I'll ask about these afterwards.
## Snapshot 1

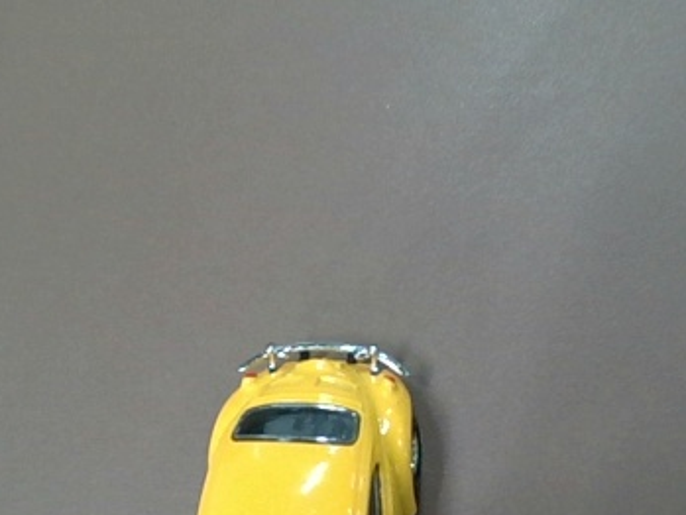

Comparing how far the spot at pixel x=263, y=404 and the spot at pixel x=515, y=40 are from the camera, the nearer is the spot at pixel x=263, y=404.
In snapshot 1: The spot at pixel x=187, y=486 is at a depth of 182 mm.
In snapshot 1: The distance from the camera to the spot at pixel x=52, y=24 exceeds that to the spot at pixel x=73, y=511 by 67 mm.
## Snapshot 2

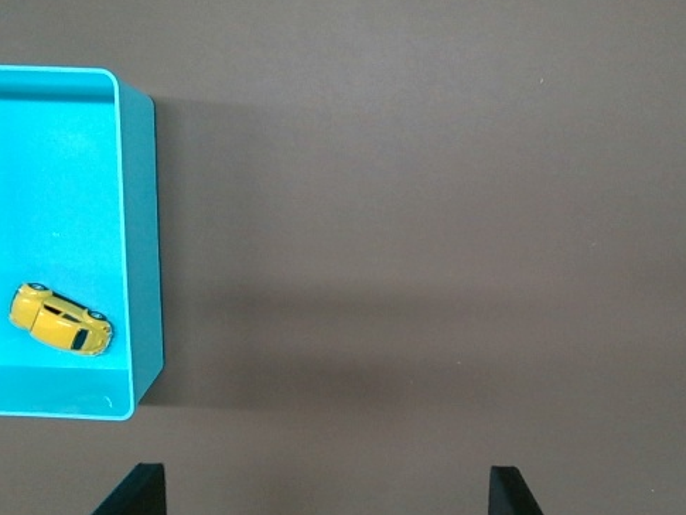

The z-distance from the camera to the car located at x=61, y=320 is 570 mm.
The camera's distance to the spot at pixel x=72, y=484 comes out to 649 mm.
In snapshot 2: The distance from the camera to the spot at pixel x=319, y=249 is 582 mm.
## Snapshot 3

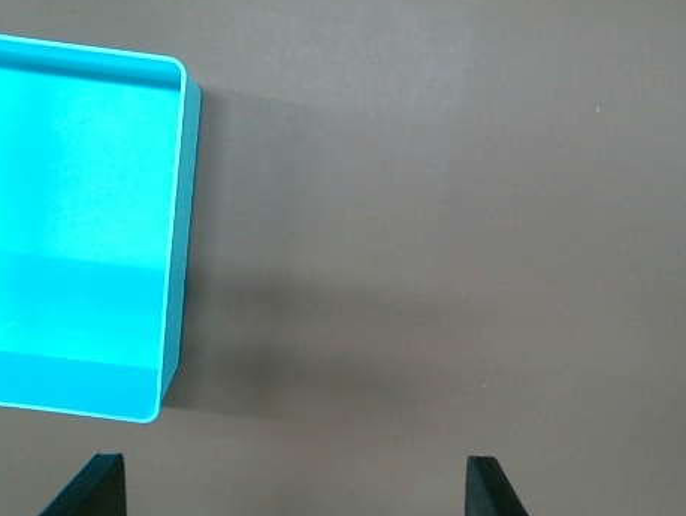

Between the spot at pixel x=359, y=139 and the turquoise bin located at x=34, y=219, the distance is 333 mm.
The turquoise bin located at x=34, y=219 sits 572 mm from the camera.
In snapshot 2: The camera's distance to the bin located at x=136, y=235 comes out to 522 mm.
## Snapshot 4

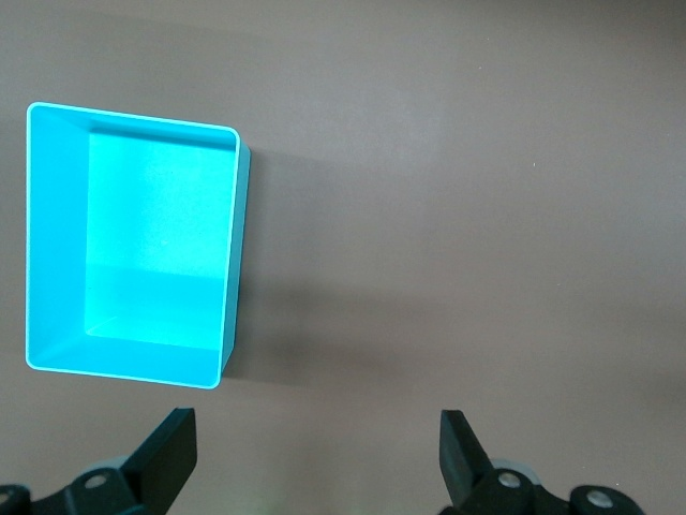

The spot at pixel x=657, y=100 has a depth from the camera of 557 mm.
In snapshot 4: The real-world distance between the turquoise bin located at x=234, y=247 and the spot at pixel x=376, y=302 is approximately 216 mm.
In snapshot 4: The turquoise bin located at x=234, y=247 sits 513 mm from the camera.
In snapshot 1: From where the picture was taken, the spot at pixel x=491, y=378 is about 176 mm away.
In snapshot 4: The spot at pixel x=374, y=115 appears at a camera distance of 557 mm.
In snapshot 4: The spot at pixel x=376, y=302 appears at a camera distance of 600 mm.
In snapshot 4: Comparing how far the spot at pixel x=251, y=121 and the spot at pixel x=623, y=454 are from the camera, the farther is the spot at pixel x=623, y=454.
